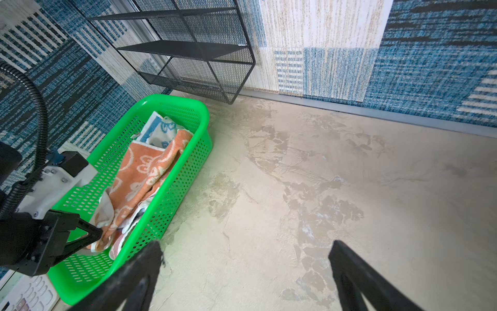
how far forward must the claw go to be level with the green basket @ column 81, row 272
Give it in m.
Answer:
0.123 metres
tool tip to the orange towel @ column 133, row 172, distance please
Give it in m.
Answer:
0.364 metres
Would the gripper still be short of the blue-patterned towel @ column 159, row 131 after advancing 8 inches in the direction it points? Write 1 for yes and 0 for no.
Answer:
1
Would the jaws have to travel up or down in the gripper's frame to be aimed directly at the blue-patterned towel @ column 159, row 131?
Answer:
down
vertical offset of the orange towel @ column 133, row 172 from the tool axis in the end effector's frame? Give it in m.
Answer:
0.113 metres down
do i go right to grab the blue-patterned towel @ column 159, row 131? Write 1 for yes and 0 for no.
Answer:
0
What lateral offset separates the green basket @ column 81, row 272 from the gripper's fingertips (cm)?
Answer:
28.0 centimetres left
